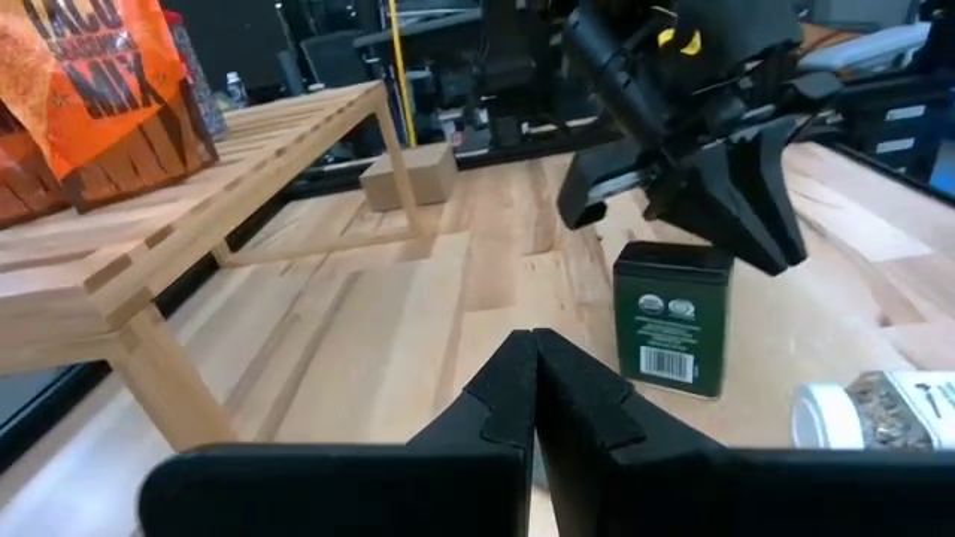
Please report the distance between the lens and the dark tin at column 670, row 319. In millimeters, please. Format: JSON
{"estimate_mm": 269}
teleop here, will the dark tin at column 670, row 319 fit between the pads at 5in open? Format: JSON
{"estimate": true}
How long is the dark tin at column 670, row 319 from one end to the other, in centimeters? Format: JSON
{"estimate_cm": 8.8}
